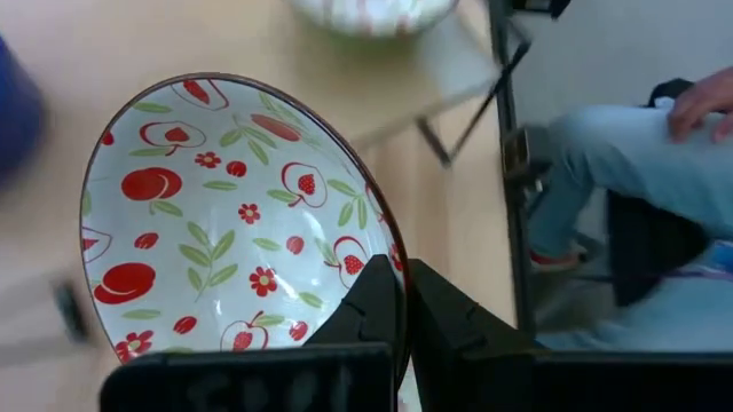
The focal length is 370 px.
Does the point at <347, 323> lie farther from the camera than the point at <171, 57>? True or false? False.
Does the point at <61, 208> lie farther from the camera than the point at <215, 358>? True or false? True.
Work out how far the point at <73, 238> is from the camera's viewpoint. ~336 mm.
Could you estimate how far the point at <54, 393> is from the camera? ~300 mm.
